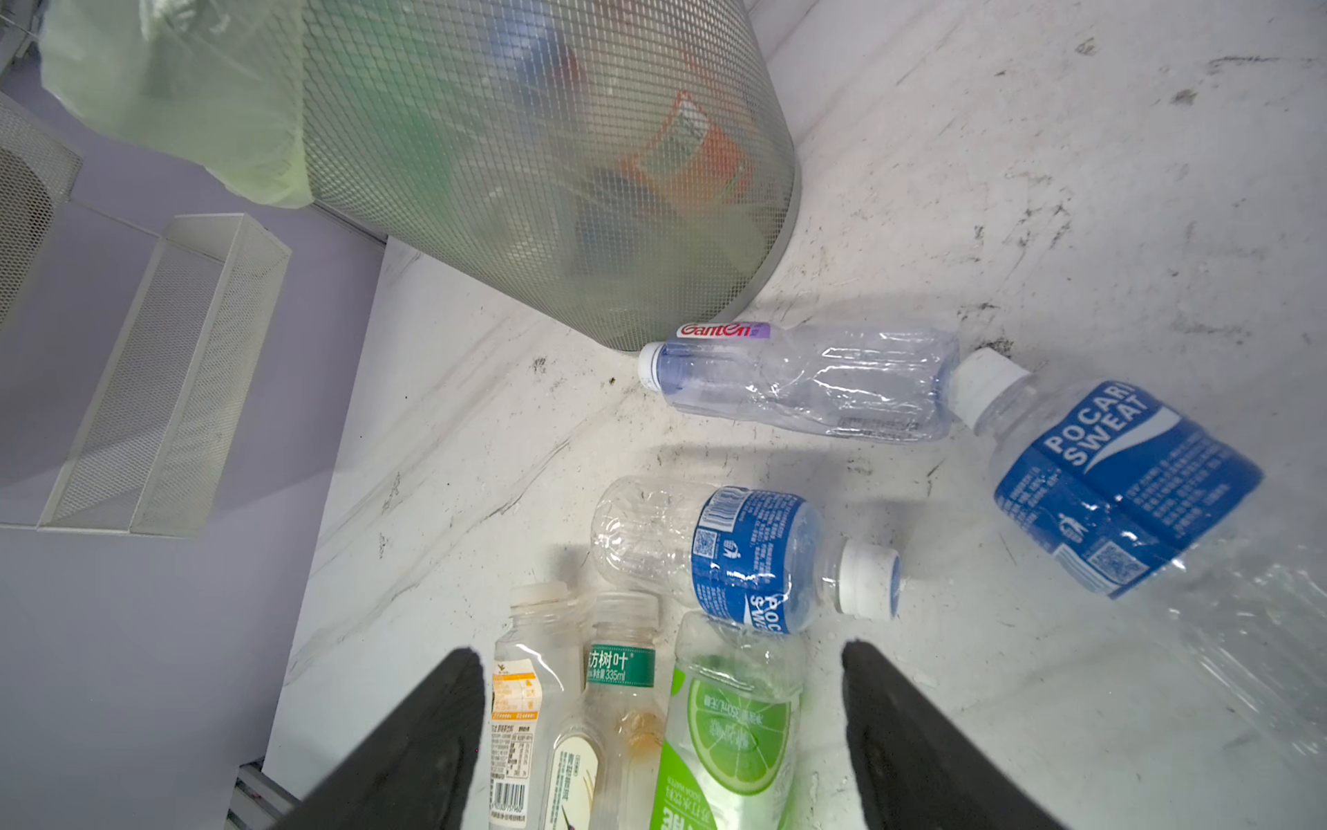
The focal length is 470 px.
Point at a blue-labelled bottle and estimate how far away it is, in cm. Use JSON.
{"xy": [739, 551], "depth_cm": 21.8}
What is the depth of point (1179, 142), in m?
0.219
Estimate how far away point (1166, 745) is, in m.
0.173
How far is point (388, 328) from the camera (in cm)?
67.0
